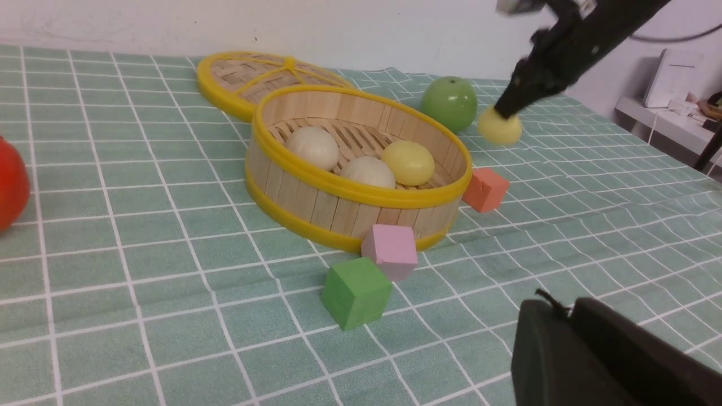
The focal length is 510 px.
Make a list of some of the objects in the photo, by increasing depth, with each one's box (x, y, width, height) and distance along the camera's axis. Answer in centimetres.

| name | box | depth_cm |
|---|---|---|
| red ball | [0, 136, 30, 96] | 33.7 |
| green cube | [322, 257, 70, 73] | 34.8 |
| pink cube | [361, 224, 57, 57] | 40.1 |
| round wooden box | [245, 86, 227, 166] | 42.1 |
| white ball | [340, 156, 56, 32] | 44.4 |
| white ball | [285, 126, 54, 45] | 46.4 |
| orange cube | [463, 167, 46, 46] | 54.9 |
| round wooden lid | [197, 51, 157, 71] | 62.7 |
| green ball | [421, 76, 57, 58] | 69.9 |

